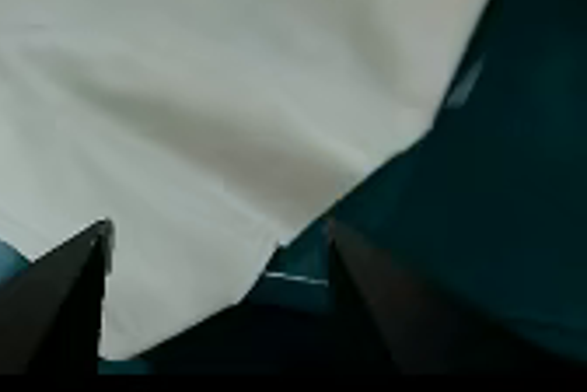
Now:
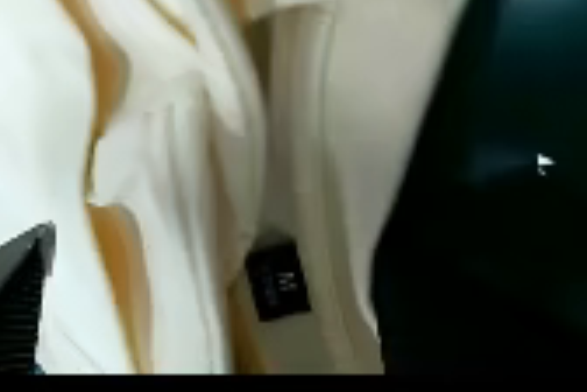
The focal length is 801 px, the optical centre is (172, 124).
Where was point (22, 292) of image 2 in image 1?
on the gripper
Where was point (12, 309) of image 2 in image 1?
on the gripper
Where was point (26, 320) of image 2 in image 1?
on the gripper
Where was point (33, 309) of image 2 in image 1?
on the gripper
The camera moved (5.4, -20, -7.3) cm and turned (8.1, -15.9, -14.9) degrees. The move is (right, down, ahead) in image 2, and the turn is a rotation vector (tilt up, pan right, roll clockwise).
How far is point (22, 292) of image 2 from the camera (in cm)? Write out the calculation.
Same point in image 1: it moves with the camera, so can't triangulate
Depth ≈ 14.3 cm
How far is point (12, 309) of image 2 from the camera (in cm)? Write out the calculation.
Same point in image 1: it moves with the camera, so can't triangulate
Depth ≈ 13.9 cm
